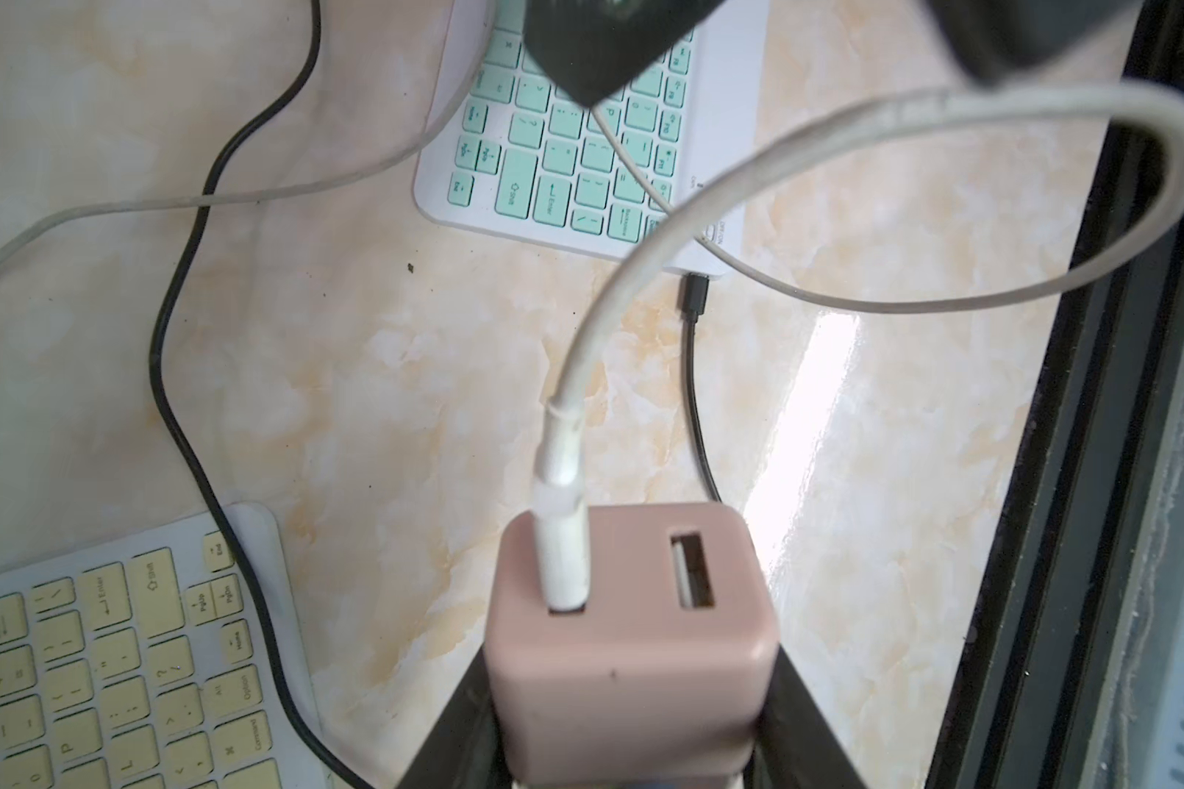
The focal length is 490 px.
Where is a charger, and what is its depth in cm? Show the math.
Pixel: (632, 682)
Endpoints: (485, 660), (778, 645)
Apparent size = sqrt((778 - 485)^2 + (660 - 645)^2) = 293 px
Real size: about 3.8 cm
Depth = focal length * real size / apparent size = 490 * 3.8 / 293 = 6.4 cm
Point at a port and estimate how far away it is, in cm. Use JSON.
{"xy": [690, 565], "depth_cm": 7.2}
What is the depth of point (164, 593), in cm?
18.9
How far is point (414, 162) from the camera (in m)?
0.224
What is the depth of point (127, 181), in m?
0.207
